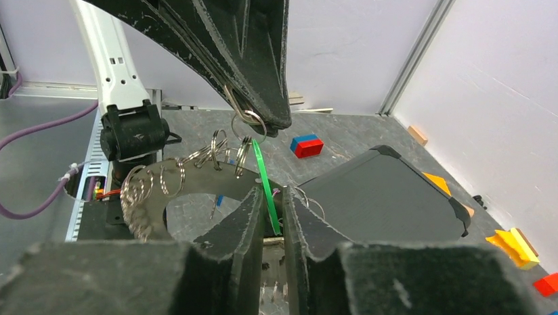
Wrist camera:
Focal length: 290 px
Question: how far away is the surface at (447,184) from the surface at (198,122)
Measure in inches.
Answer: 24.8

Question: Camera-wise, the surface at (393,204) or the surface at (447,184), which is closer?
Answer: surface at (393,204)

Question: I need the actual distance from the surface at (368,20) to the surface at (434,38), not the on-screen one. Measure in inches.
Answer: 8.5

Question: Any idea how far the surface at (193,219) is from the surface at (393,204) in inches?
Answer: 12.7

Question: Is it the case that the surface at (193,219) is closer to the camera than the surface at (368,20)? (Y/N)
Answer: Y

